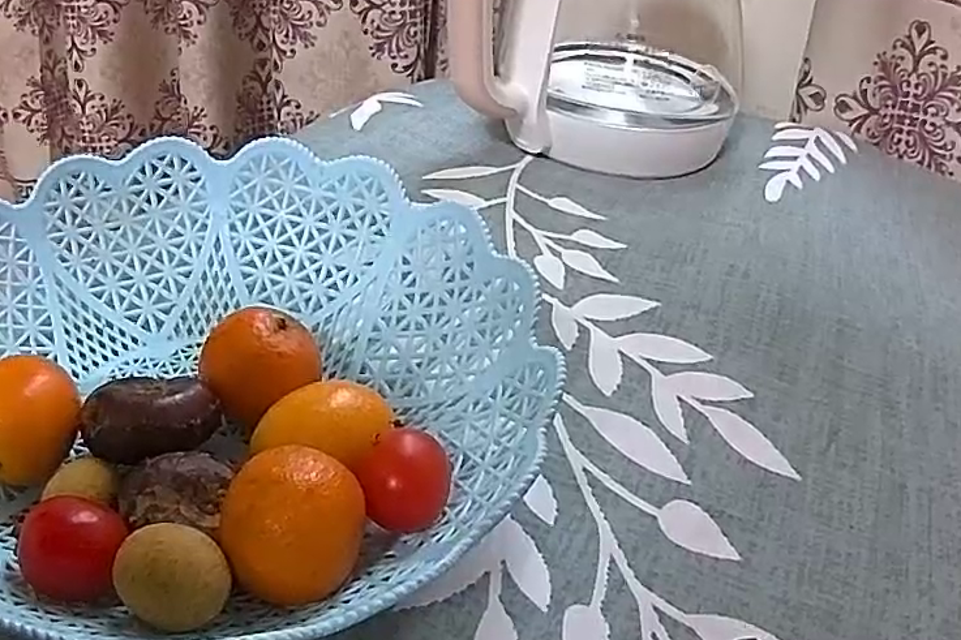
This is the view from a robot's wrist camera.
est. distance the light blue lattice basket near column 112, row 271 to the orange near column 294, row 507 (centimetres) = 15.6
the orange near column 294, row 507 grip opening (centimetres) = 3.4
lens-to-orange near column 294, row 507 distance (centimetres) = 18.7
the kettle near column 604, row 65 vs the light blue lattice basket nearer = light blue lattice basket
